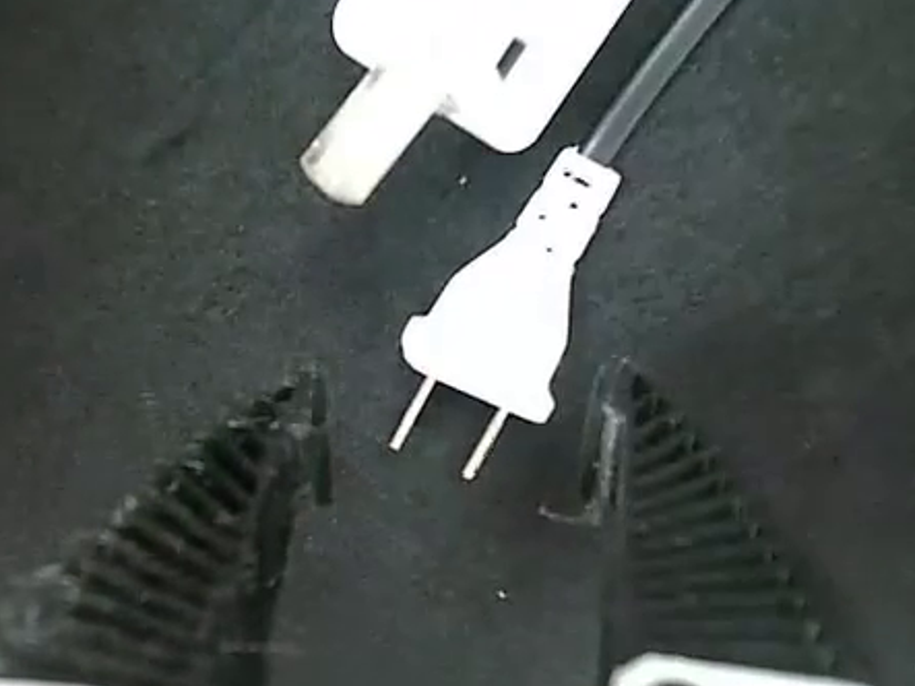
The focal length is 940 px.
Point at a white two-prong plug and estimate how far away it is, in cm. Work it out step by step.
Position in the image: (490, 341)
Edges: (443, 291), (568, 328)
Size in pixels = sqrt((568 - 443)^2 + (328 - 291)^2) = 130 px
Real size ≈ 2.0 cm
Distance = focal length * real size / size in pixels = 940 * 2.0 / 130 = 14.5 cm
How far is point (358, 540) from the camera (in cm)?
15.9
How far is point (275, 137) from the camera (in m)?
0.135
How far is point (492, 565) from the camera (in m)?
0.162
